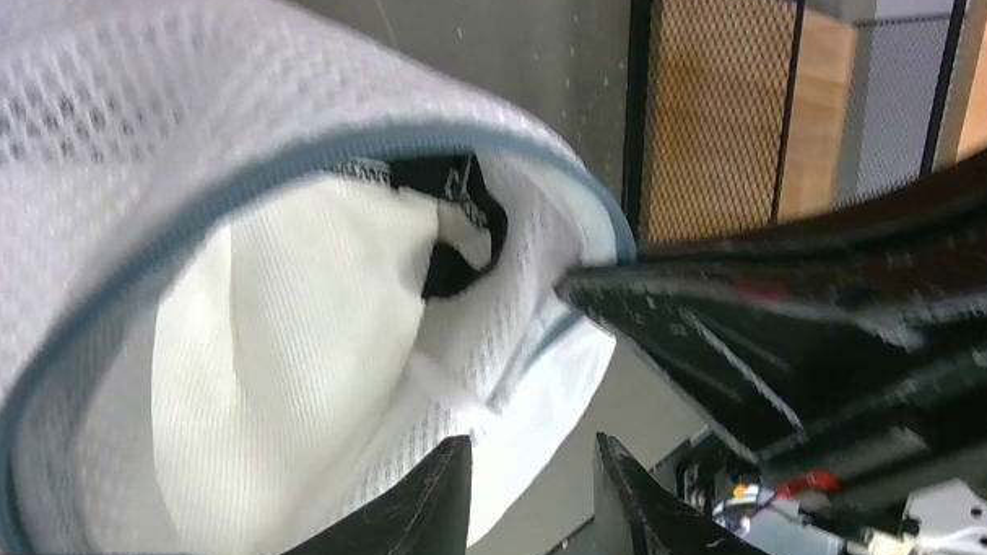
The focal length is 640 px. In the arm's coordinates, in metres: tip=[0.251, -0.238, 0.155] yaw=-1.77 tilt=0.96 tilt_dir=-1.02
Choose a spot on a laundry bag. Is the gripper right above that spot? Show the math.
Laundry bag: at (286, 246)
Spot straight below the gripper: (361, 388)
Gap right in the image: about -0.010 m
Gap up in the image: about 0.044 m
Image right, in the arm's axes = (cos(yaw), sin(yaw)) = (cos(-1.77), sin(-1.77)) = (-0.198, -0.980)
Image up, in the arm's axes = (-sin(yaw), cos(yaw)) = (0.980, -0.198)
Move = gap right * image right + gap up * image up = -0.010 * (-0.198, -0.980) + 0.044 * (0.980, -0.198) = (0.045, 0.001) m
Target = tip + move = (0.251, -0.238) + (0.045, 0.001) = (0.296, -0.237) m
Distance to move = sqrt(0.045^2 + 0.001^2) = 0.045 m
Lined up (within 0.02 m)? 0.045 >= 0.02, so no
